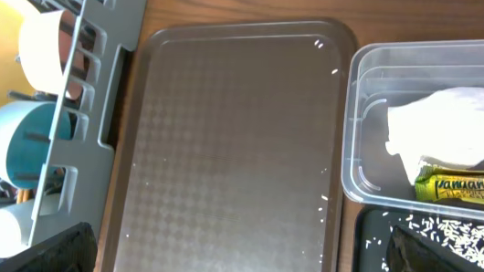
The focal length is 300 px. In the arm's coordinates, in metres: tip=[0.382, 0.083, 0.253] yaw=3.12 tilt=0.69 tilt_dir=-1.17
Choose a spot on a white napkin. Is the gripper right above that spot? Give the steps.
White napkin: pixel (464, 125)
Where the gripper would land: (311, 215)
Offset right in the image ~ 0.146 m
Offset up in the image ~ 0.086 m
Image right, in the arm's axes = (cos(yaw), sin(yaw)) = (cos(3.12), sin(3.12)) = (-1.000, 0.022)
Image up, in the arm's axes = (-sin(yaw), cos(yaw)) = (-0.022, -1.000)
Move = offset right * image right + offset up * image up = 0.146 * (-1.000, 0.022) + 0.086 * (-0.022, -1.000) = (-0.148, -0.083) m
New position = tip + move = (0.382, 0.083) + (-0.148, -0.083) = (0.234, 0.000) m
Distance to move = sqrt((-0.148)**2 + (-0.083)**2) = 0.170 m
Lined up (within 0.02 m)? 0.170 >= 0.02, so no
